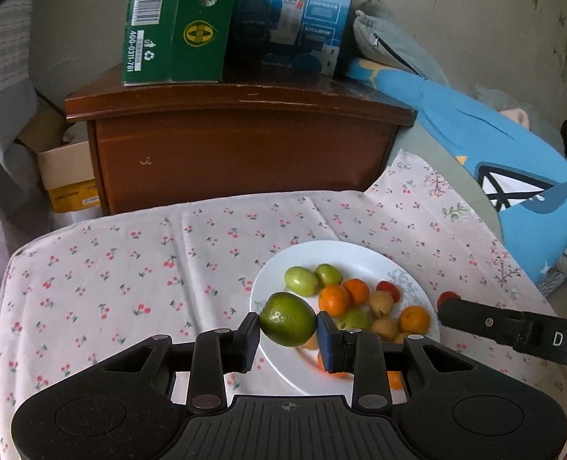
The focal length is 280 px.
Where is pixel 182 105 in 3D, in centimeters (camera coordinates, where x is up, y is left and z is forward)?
(13.9, 11.1, 27.9)

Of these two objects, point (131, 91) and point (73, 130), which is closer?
point (131, 91)

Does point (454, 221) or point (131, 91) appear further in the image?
point (454, 221)

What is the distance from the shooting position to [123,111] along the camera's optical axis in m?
0.255

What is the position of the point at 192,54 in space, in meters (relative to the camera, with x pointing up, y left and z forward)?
(0.188, 0.097, 0.249)

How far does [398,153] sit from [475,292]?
0.811 feet

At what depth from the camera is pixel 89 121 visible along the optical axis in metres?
0.259

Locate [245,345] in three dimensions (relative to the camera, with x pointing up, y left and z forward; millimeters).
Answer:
(-45, 15, 105)

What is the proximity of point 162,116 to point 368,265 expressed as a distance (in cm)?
30.0

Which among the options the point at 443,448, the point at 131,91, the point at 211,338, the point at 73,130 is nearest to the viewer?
the point at 443,448

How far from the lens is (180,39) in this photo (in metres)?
0.233

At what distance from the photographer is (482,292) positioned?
310 millimetres

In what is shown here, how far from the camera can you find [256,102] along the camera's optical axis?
12.09 inches

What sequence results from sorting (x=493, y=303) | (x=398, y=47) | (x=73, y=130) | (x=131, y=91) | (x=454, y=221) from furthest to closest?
1. (x=73, y=130)
2. (x=398, y=47)
3. (x=454, y=221)
4. (x=493, y=303)
5. (x=131, y=91)

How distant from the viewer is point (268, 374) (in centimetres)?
21.8

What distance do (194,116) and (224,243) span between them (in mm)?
155

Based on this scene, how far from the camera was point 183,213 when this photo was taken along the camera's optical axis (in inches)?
13.94

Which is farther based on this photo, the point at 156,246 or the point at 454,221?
the point at 454,221

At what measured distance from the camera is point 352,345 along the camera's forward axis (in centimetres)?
9.9

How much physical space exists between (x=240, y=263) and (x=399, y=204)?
27.6 cm

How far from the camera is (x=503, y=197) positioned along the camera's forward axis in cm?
27.7

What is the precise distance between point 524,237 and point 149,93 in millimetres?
460

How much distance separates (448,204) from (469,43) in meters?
0.882
